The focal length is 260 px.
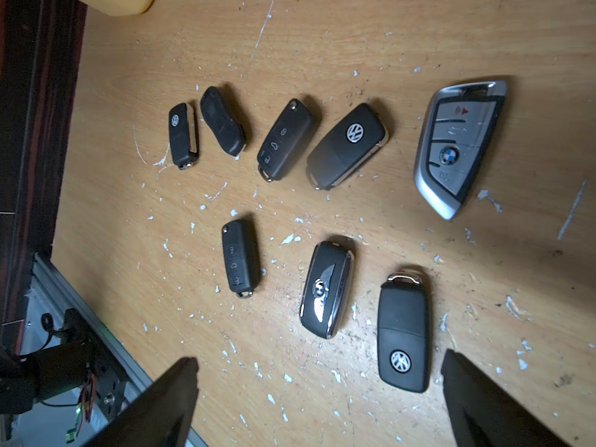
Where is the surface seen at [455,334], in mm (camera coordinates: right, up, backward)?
(101, -66, -160)

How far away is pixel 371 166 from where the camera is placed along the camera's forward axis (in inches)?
7.57

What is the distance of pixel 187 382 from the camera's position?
90mm

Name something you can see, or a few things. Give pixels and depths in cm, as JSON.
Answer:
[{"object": "winged-badge key", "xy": [323, 288], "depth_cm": 19.2}, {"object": "black VW key", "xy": [405, 336], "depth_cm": 16.0}]

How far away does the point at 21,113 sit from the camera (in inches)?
20.64

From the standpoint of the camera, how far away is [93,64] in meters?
0.466

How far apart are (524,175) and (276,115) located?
0.193 meters

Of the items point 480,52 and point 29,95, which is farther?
point 29,95

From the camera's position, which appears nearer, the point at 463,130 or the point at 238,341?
the point at 463,130

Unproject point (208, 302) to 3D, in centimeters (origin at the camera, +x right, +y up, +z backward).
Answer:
(-9.7, -8.0, -29.1)

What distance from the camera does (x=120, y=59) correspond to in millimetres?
414

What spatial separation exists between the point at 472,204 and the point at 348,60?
0.139 metres

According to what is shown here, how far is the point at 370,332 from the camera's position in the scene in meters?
0.191

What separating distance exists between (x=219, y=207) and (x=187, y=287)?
0.101 meters

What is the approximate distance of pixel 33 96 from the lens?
1.738ft

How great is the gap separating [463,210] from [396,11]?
14.3 centimetres

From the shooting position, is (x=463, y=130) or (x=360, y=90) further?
(x=360, y=90)

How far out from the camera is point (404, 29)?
180mm
